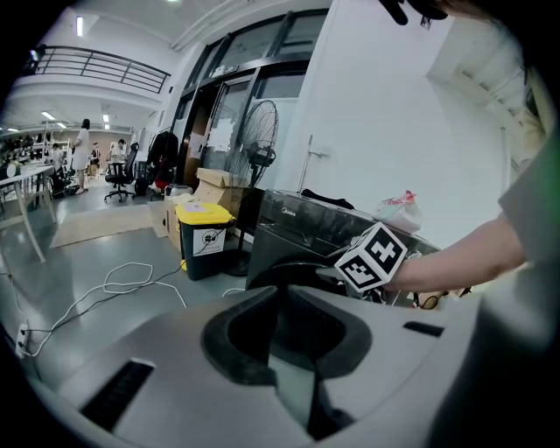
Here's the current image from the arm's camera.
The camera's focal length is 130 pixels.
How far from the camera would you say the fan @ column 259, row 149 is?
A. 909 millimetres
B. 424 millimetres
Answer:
A
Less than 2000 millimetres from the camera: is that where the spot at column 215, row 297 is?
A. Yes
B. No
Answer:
A
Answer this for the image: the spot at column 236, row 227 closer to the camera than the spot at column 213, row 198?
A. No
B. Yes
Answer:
A
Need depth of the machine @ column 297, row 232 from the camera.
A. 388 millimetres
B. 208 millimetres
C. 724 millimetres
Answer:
A
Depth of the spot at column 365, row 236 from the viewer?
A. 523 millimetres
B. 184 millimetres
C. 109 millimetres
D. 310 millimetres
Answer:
B
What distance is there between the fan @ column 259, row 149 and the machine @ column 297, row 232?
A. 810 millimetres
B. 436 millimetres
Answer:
A
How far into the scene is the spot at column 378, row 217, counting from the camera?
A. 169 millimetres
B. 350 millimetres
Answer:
B
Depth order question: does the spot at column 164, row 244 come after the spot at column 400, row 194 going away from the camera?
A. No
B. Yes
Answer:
B
